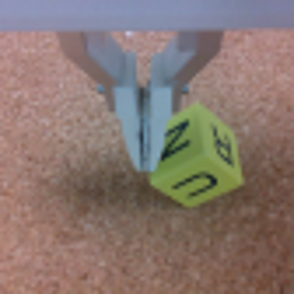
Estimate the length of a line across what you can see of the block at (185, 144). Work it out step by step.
Actual size: about 4.8 cm
Opposite edges: (171, 116), (212, 197)
Size in pixels = sqrt((212 - 171)^2 + (197 - 116)^2) = 91 px
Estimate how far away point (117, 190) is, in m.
0.21
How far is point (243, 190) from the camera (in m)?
0.21
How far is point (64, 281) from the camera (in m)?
0.18
